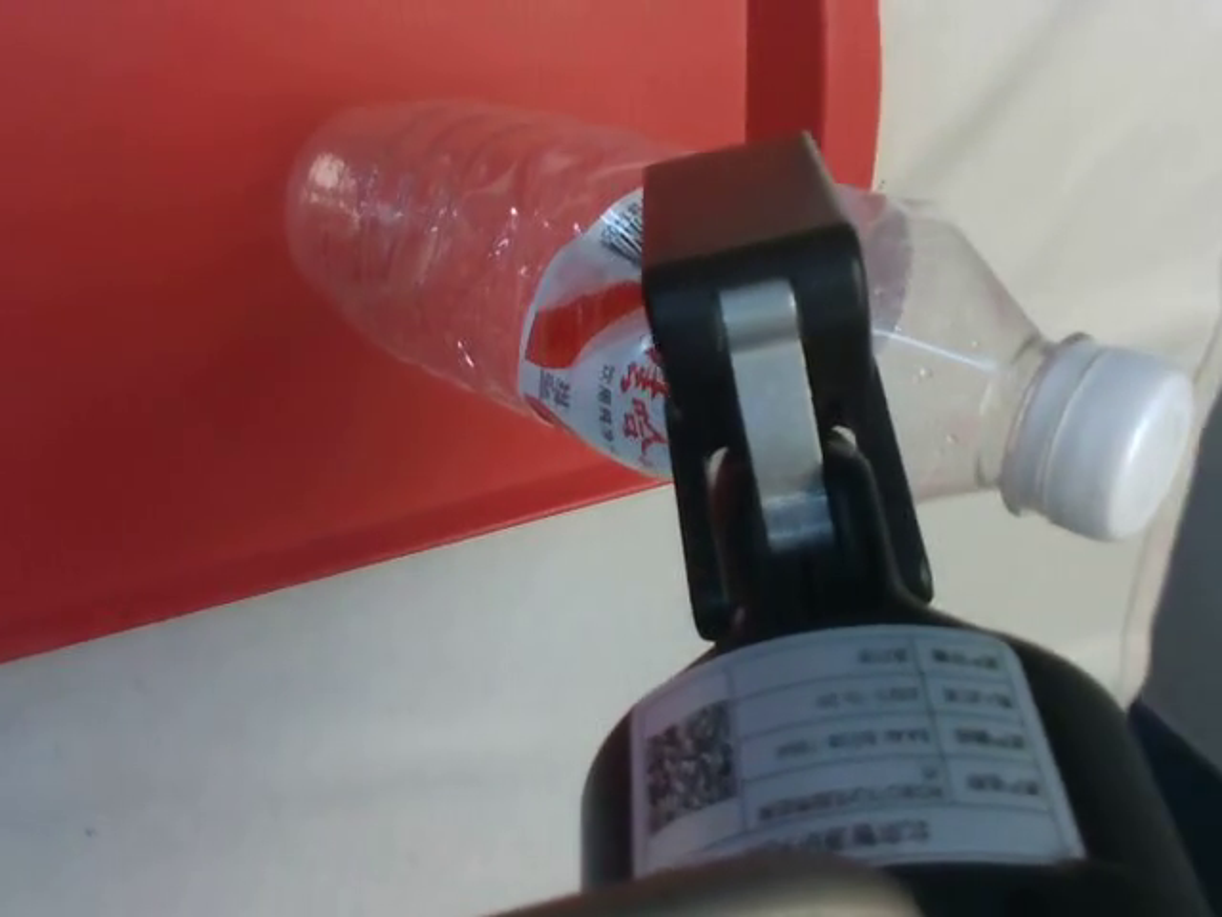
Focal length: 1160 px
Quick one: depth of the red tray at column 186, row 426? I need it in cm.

roughly 38.2 cm

